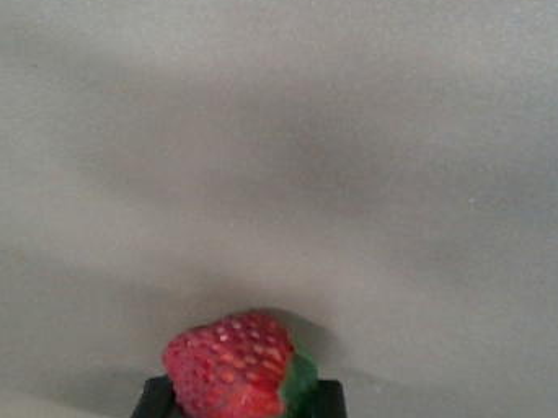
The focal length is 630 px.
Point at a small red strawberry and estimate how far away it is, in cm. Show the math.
Pixel: (237, 387)
Edge pixels: (181, 411), (315, 365)
Apparent span = sqrt((315 - 181)^2 + (411 - 365)^2) = 142 px
True span ≈ 3.2 cm
Depth = focal length * true span / apparent span = 630 * 3.2 / 142 = 14.2 cm
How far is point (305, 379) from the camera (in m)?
0.144
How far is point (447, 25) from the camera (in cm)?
13.9
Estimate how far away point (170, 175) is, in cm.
14.9
